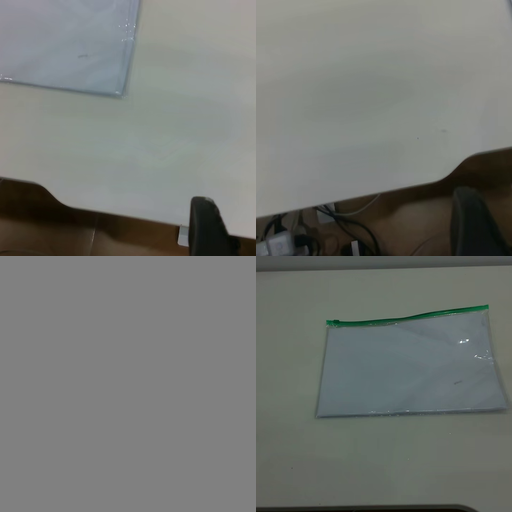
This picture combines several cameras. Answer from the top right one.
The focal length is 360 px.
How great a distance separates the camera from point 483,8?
1.626ft

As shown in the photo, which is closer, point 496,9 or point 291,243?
point 496,9

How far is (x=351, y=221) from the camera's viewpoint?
1264 millimetres

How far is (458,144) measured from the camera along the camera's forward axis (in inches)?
17.70

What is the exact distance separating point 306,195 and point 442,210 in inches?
35.89

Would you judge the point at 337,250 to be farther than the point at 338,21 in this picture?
Yes

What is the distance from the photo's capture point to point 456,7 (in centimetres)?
49.8

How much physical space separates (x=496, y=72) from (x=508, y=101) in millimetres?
41

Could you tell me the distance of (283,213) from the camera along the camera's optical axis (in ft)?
1.441

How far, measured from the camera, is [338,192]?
43.9cm

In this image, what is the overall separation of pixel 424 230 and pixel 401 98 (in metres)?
0.892

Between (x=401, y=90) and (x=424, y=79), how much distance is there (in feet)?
0.111

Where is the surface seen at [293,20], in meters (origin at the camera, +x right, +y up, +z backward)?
(-0.127, 0.151, -0.502)

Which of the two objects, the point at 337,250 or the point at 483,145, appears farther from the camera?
the point at 337,250

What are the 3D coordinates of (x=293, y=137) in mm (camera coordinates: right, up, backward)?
(-116, -13, -459)

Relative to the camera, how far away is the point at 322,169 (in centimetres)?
44.7

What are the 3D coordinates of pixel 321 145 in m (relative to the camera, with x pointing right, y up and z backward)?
(-0.080, -0.022, -0.455)

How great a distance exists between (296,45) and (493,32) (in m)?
0.268

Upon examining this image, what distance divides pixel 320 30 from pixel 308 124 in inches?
5.36

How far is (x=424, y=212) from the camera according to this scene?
1272 millimetres

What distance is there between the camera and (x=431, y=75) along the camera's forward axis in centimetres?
47.4
